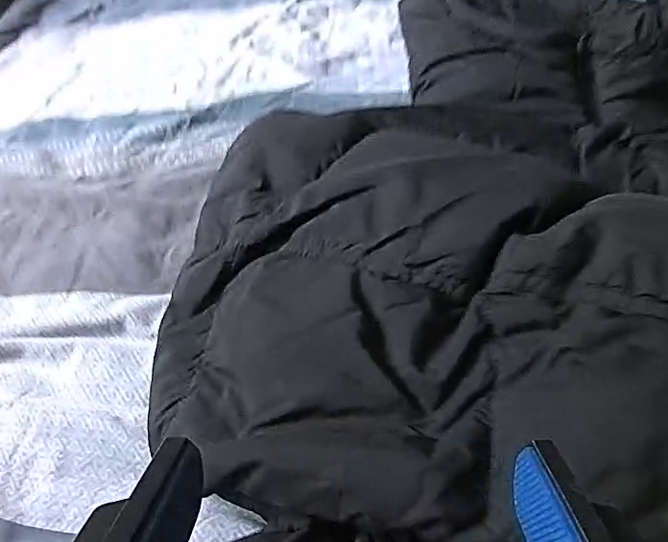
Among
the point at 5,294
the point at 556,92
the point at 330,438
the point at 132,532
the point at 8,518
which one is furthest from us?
the point at 556,92

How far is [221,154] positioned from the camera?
0.478 m

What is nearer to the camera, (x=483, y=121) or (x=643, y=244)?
(x=643, y=244)

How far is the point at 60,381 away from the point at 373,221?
7.98 inches

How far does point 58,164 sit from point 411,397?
0.423 metres

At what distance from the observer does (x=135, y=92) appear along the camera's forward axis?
58.8 cm

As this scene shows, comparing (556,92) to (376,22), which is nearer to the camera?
(556,92)

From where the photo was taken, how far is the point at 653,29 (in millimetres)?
439

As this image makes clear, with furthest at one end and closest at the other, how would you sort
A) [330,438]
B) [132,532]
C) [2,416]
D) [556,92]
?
[556,92] > [2,416] > [330,438] > [132,532]

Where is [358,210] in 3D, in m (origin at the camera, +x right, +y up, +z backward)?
(0.011, 0.027, -0.260)

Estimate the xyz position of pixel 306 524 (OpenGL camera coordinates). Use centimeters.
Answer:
(-1.1, -9.4, -20.6)

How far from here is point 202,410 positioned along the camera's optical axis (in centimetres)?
22.6

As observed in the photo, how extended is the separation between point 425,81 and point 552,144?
14.0cm

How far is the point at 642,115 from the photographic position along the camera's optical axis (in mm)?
411

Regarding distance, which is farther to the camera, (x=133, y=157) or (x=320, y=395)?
(x=133, y=157)

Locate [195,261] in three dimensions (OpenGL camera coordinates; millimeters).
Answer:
(-68, 5, -285)

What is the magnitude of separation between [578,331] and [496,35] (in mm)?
332

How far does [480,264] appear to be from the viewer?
230 mm

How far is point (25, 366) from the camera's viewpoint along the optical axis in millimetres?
319

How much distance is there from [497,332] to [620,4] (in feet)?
1.724

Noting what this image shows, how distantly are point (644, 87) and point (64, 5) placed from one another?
0.960 meters

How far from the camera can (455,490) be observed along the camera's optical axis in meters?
0.175

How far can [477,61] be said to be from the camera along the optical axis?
44.8cm
